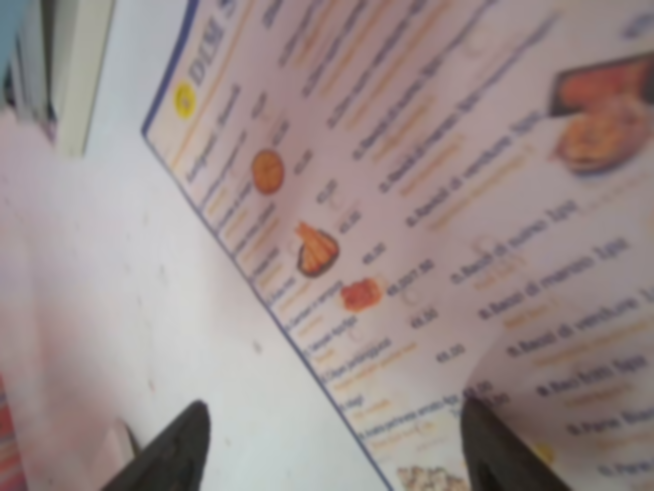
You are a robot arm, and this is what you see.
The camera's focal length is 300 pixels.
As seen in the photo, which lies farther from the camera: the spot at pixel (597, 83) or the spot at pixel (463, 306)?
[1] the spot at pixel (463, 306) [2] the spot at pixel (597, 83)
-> [1] the spot at pixel (463, 306)
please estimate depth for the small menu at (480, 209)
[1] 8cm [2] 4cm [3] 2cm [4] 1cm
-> [1] 8cm
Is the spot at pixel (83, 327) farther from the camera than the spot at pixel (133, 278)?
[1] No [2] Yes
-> [2] Yes
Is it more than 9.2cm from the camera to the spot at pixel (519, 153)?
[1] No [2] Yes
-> [1] No
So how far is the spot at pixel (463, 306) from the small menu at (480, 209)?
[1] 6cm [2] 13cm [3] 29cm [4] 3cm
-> [4] 3cm
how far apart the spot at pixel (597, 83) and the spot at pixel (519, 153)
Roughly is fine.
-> 2cm
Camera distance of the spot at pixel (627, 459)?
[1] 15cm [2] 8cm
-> [2] 8cm
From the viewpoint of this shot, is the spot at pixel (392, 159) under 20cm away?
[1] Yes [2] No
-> [1] Yes
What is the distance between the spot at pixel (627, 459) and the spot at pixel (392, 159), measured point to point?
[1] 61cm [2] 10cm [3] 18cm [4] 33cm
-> [2] 10cm
